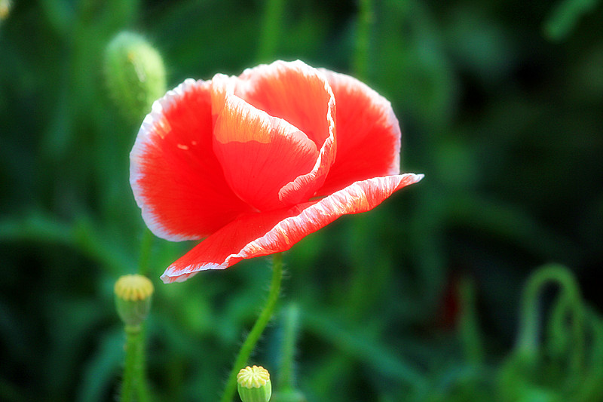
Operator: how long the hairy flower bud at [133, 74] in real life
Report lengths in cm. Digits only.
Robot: 2.6
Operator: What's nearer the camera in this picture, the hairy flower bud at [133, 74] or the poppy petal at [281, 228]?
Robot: poppy petal
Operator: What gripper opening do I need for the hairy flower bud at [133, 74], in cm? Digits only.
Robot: 1.8
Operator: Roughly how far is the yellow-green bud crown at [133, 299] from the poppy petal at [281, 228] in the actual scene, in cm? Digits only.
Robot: 5.0
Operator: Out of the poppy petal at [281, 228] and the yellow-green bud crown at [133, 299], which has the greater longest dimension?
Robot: poppy petal
